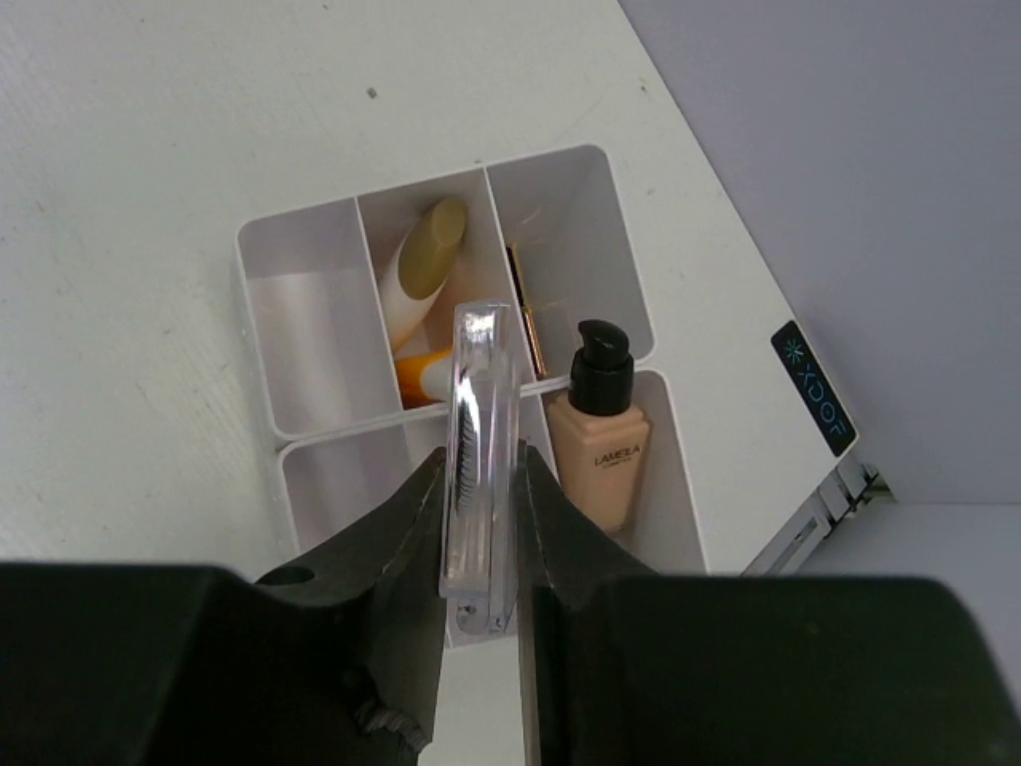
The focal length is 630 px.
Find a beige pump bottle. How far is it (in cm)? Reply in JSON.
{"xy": [597, 430], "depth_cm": 23.2}
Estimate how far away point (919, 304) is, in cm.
41.7
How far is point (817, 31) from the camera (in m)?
0.374
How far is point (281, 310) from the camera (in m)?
0.324
